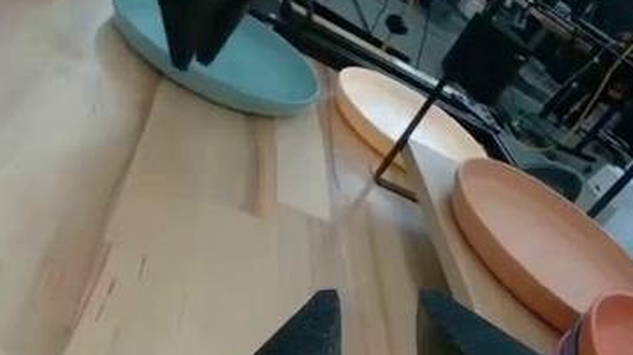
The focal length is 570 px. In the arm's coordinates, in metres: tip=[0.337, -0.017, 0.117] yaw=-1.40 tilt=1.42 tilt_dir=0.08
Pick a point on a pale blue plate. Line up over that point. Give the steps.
Pale blue plate: pixel (266, 79)
Where the gripper would land: below the picture
Error right in the picture ≈ -0.016 m
Error up in the picture ≈ 0.405 m
Picture right, in the arm's axes = (cos(yaw), sin(yaw)) = (cos(-1.40), sin(-1.40)) = (0.170, -0.985)
Picture up, in the arm's axes = (-sin(yaw), cos(yaw)) = (0.985, 0.170)
Move = error right * picture right + error up * picture up = -0.016 * (0.170, -0.985) + 0.405 * (0.985, 0.170) = (0.396, 0.085) m
Goal = tip + move = (0.337, -0.017) + (0.396, 0.085) = (0.733, 0.068) m
Distance to move = sqrt(0.396^2 + 0.085^2) = 0.405 m
Lined up before moving (within 0.02 m)? 0.405 >= 0.02, so no
